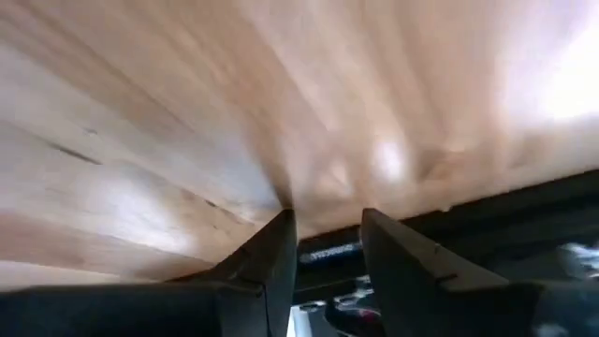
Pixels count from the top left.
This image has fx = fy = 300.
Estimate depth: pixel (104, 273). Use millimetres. 149 millimetres or so.
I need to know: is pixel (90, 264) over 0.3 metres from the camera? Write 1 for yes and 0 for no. 0
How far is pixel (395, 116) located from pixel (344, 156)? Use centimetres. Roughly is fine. 2 centimetres or so.
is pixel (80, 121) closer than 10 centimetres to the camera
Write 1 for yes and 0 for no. 1
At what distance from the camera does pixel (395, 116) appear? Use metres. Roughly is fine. Roughly 0.07 metres.
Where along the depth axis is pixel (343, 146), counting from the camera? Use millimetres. Roughly 80 millimetres.
